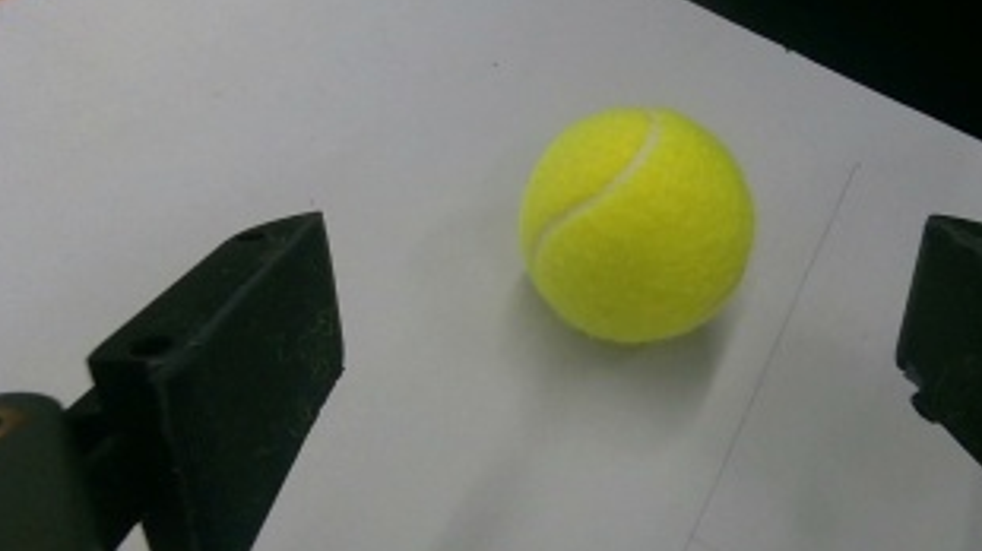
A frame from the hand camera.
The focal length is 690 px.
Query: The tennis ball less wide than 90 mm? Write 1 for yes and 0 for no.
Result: 1
